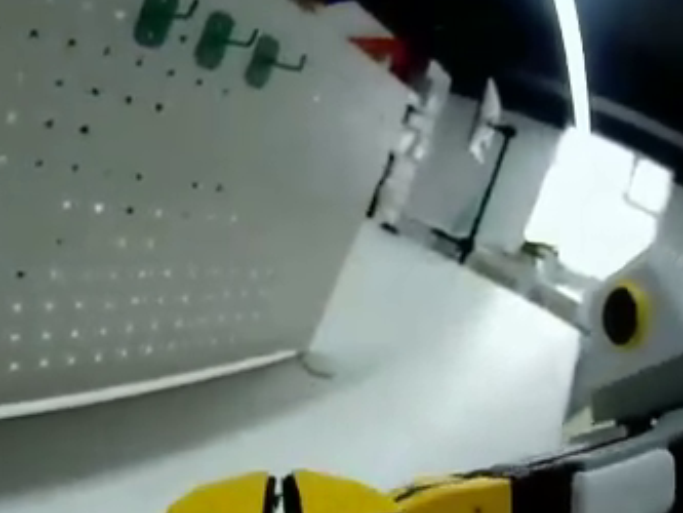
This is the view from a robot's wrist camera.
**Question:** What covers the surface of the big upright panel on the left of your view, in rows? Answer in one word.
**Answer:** Holes

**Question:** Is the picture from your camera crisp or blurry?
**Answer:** Rather blurry

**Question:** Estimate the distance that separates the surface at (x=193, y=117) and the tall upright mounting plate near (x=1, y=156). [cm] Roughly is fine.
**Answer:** ~14 cm

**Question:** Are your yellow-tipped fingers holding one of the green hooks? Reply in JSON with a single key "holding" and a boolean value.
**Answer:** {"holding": false}

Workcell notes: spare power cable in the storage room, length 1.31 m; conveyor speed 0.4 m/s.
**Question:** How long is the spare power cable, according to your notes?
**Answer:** 1.31 m

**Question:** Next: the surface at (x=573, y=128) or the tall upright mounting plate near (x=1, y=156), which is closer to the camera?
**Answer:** the tall upright mounting plate near (x=1, y=156)

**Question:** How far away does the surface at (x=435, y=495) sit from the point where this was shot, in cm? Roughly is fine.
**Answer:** ~10 cm

